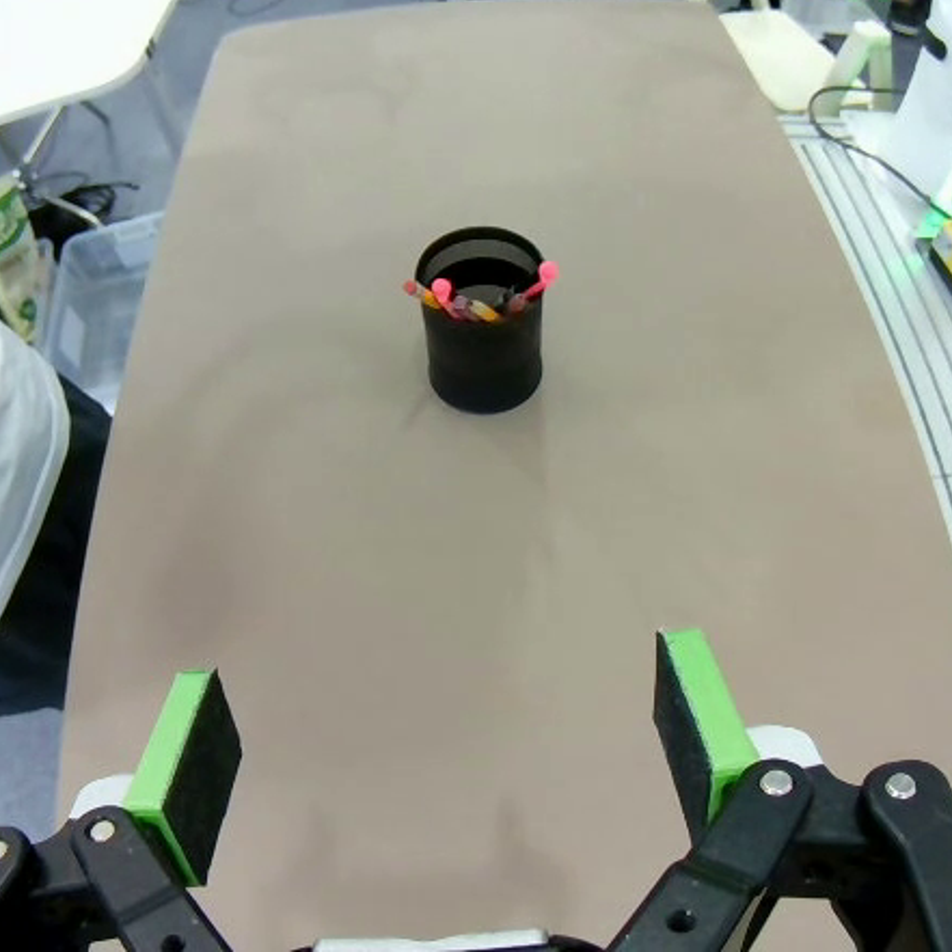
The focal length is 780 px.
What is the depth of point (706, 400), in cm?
53.1
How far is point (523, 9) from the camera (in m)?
0.815
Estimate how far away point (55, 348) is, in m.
1.658
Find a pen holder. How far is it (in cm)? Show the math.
Pixel: (484, 363)
Edges: (476, 230), (486, 413)
Apparent size = √((486 − 476)² + (413 − 230)²) = 183 px
Physical size ≈ 12.3 cm
Distance = focal length × physical size / apparent size = 780 × 12.3 / 183 = 52.4 cm
